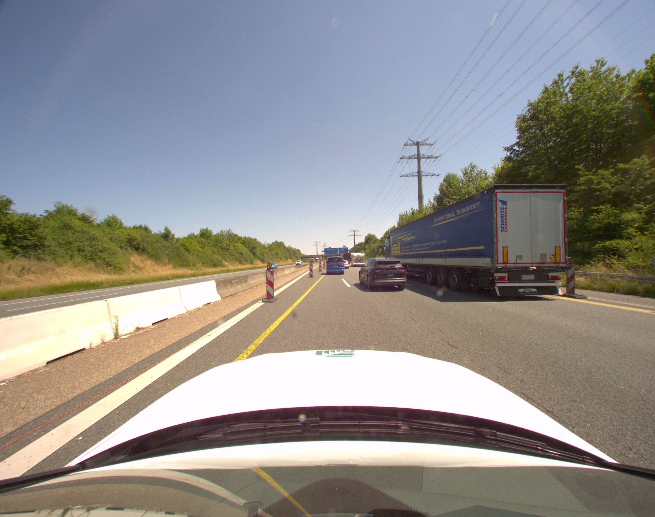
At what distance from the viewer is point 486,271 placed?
9.82 metres

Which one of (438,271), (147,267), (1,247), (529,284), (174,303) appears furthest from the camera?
(147,267)

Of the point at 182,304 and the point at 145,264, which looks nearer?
the point at 182,304

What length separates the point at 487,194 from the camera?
349 inches

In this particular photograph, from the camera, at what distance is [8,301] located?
52.7ft

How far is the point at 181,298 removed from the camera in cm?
759

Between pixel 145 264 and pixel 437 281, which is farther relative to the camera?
pixel 145 264

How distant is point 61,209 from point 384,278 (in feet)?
151

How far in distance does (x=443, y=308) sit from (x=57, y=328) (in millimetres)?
8650

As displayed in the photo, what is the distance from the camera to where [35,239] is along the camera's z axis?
24.0m

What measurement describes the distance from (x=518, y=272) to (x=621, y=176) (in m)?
11.9

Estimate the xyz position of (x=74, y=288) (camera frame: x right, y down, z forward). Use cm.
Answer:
(-2156, 263, 2054)

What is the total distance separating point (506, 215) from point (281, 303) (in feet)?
26.8

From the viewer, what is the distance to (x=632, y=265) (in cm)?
1077

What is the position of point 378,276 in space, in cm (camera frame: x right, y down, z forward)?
(214, 87, 1127)

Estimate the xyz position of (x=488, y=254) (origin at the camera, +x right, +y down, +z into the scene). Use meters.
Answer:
(5.66, -0.09, 8.88)

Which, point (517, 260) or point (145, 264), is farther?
point (145, 264)

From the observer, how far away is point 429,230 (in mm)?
13904

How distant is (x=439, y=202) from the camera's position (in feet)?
132

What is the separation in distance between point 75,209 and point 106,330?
48033 millimetres

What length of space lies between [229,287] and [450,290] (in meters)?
10.3

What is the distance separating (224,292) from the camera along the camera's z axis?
34.7 ft

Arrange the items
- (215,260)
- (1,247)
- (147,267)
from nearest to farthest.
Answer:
1. (1,247)
2. (147,267)
3. (215,260)
